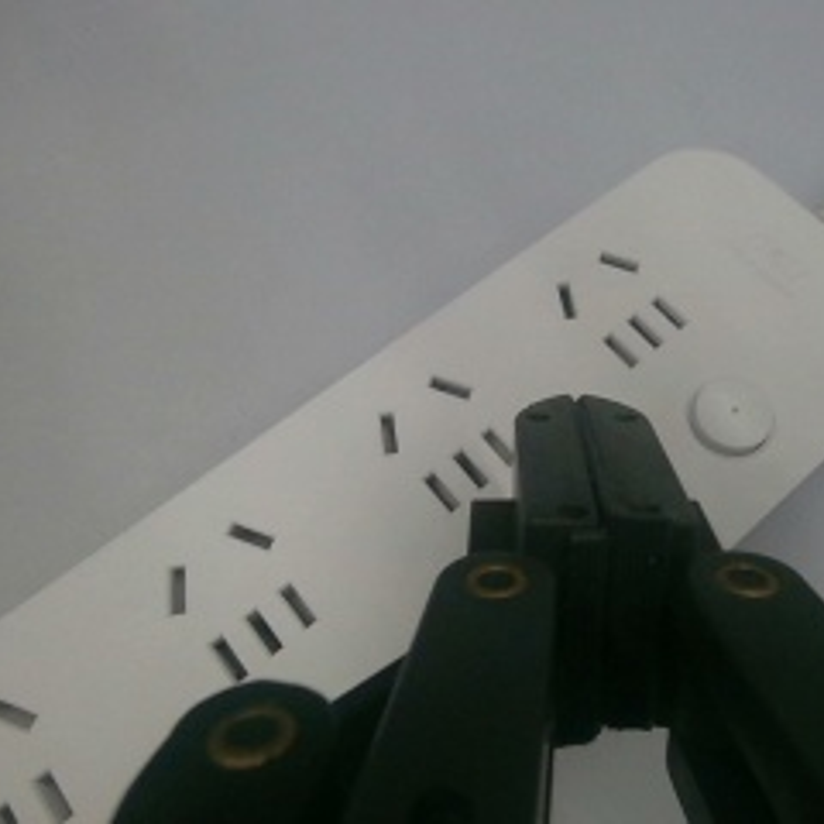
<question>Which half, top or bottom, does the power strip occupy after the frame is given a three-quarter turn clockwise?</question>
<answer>top</answer>
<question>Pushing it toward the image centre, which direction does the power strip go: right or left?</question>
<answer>left</answer>
